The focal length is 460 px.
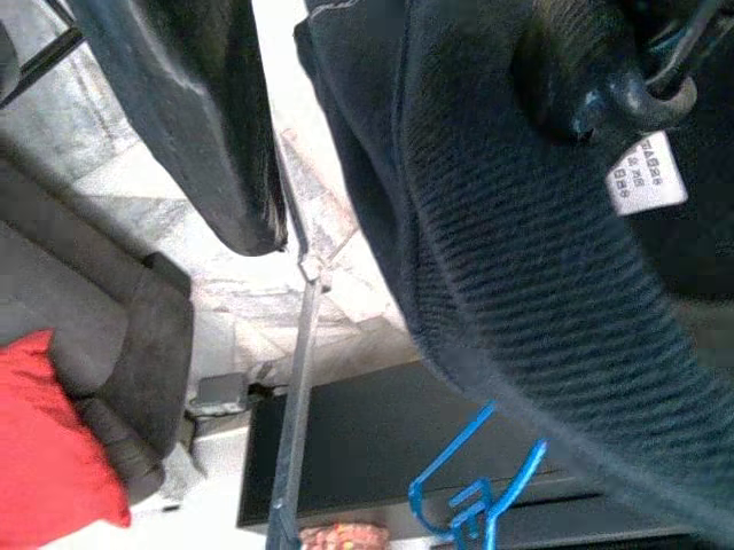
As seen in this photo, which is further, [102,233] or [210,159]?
[102,233]

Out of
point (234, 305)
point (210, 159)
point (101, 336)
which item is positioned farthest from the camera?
point (234, 305)

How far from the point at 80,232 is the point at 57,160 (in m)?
0.151

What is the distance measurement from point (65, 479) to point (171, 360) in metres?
0.307

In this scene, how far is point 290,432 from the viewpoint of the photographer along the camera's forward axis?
574 millimetres

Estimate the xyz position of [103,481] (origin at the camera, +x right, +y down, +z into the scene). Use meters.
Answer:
(-0.446, 0.335, 0.773)

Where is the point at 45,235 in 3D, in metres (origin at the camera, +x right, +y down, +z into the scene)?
(-0.587, -0.091, 0.830)

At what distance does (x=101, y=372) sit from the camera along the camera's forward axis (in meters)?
0.843

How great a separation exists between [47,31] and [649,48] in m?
0.940

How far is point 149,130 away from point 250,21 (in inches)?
0.80

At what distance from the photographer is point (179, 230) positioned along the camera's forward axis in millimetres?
1054

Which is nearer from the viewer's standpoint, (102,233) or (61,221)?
(61,221)

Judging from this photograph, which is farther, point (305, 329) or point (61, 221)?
point (61, 221)

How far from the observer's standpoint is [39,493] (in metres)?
0.748

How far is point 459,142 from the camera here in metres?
0.062

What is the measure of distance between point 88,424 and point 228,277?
1.583ft

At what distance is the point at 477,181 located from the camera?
6.0cm

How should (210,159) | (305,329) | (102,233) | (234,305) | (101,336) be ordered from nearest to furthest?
(210,159) < (305,329) < (101,336) < (102,233) < (234,305)

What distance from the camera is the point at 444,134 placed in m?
0.064

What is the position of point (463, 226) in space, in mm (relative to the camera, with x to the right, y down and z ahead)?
(13, -8, 61)

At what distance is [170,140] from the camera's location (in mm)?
61

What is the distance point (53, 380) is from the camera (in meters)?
0.758
